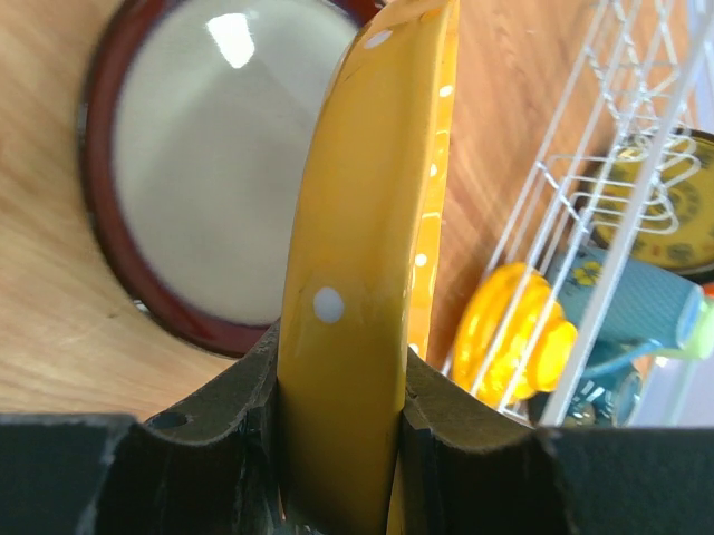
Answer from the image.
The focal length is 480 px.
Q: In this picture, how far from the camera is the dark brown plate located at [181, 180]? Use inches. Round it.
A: about 9 in
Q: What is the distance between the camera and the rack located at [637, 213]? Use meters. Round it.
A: about 0.31 m
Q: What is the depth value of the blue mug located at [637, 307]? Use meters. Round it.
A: about 0.39 m
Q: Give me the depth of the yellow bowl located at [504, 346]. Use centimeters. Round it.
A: about 35 cm
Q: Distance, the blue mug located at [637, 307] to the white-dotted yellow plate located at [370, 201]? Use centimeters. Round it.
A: about 37 cm
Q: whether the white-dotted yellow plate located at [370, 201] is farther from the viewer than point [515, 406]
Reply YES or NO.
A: NO
